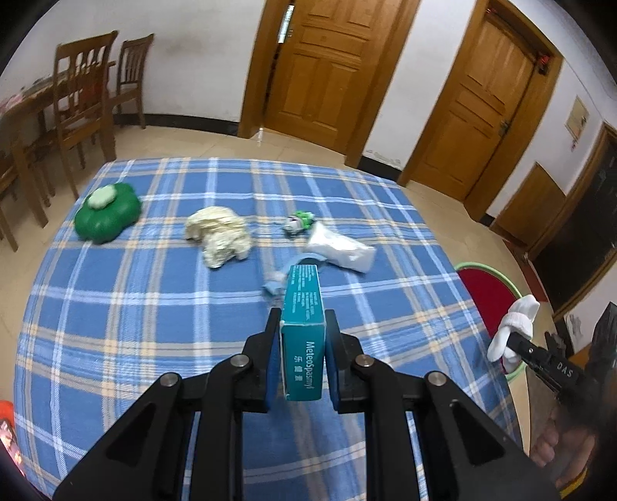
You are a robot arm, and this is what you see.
the point at (356, 146) depth estimate: 1.6 m
the point at (269, 63) range from camera: 1.4 m
estimated depth of the point at (450, 216): 1.7 m
the point at (256, 288) camera distance: 0.2 m
the point at (370, 93) behind the point at (250, 256) (depth): 1.2 m
measured depth of the point at (363, 163): 1.7 m
